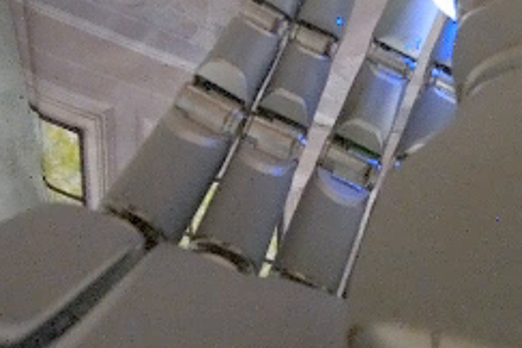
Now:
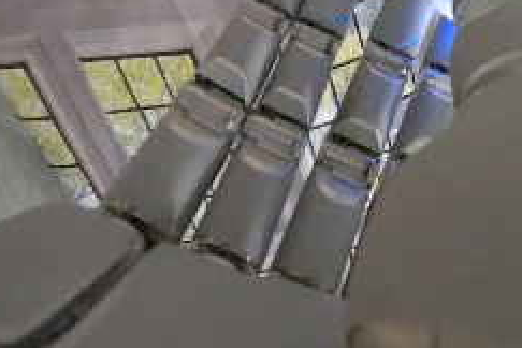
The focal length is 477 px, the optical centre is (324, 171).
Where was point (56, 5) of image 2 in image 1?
[151, 88]
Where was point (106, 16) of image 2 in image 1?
hidden
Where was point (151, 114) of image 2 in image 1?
hidden
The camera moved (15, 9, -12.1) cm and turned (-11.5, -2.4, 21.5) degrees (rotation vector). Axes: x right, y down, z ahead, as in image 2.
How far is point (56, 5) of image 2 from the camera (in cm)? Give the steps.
In image 1: (151, 88)
Lens distortion: small, but non-square pixels can throw off triangulation
Depth by eye ~ 64.3 cm
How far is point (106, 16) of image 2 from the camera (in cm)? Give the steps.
In image 1: hidden, so can't triangulate
Depth by eye ~ 64.4 cm
